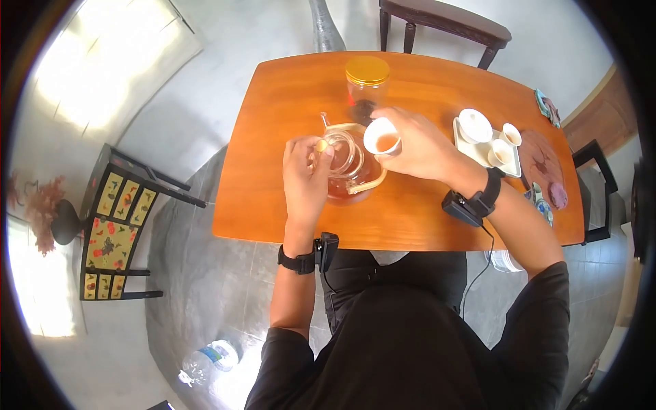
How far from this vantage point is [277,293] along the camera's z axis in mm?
326

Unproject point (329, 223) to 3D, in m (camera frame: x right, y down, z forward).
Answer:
(-0.001, 0.027, 0.426)

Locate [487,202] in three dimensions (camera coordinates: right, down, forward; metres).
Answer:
(0.195, -0.009, 0.207)

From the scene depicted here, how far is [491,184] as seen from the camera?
20.0 cm

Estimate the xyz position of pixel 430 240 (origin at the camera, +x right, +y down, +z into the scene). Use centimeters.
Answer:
(20.3, 6.1, 38.9)

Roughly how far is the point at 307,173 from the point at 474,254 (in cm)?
115.5

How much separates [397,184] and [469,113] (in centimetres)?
25.0

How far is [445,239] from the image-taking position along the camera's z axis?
0.386 m

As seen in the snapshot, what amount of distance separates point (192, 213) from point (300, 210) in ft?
4.873

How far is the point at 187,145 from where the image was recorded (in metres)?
1.118

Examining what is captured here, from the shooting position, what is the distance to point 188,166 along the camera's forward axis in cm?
133.1

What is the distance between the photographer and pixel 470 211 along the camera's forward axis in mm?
255

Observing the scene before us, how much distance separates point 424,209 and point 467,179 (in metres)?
0.187

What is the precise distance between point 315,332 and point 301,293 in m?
0.954

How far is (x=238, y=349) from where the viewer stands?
1071 mm

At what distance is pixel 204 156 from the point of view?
133.8cm

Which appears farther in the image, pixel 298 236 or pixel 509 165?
pixel 509 165

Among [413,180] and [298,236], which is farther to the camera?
[413,180]

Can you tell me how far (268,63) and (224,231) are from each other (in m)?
0.557

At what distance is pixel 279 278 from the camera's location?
32.3 centimetres
